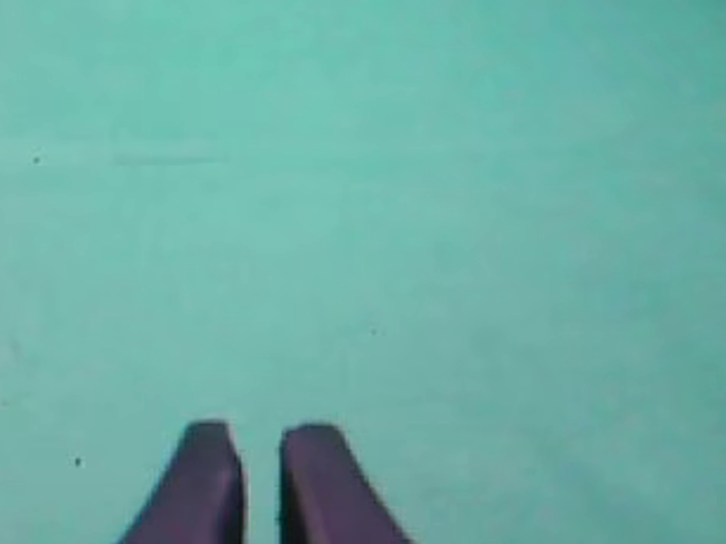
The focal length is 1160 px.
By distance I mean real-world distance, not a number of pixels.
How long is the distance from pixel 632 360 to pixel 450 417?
54 millimetres

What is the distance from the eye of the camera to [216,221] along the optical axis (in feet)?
1.207

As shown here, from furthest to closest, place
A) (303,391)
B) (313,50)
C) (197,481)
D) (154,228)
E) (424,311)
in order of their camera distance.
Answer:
1. (313,50)
2. (154,228)
3. (424,311)
4. (303,391)
5. (197,481)

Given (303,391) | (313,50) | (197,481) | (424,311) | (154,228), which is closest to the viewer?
(197,481)

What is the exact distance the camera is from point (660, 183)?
1.255 feet

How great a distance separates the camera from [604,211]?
37.3 centimetres

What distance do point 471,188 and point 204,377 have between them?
115 mm

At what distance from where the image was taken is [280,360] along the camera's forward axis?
0.325 metres

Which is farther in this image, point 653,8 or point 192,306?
point 653,8

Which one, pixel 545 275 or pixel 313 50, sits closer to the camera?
pixel 545 275

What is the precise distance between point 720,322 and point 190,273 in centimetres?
15.2

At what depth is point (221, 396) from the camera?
31.5 centimetres

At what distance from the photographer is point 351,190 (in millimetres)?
380

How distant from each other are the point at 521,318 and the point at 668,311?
0.135 feet

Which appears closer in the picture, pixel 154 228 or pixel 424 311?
pixel 424 311

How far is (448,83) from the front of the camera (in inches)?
16.73

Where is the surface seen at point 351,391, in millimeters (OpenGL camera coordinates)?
(-3, -32, -318)

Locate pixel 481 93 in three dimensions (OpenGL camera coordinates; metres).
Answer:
(0.043, 0.065, -0.421)

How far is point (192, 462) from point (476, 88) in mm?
333

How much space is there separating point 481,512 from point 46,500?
10.7 centimetres

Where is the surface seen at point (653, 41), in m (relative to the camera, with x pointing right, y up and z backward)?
(0.110, 0.088, -0.446)

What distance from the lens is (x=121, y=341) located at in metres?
0.329

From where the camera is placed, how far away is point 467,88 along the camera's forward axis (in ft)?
1.386
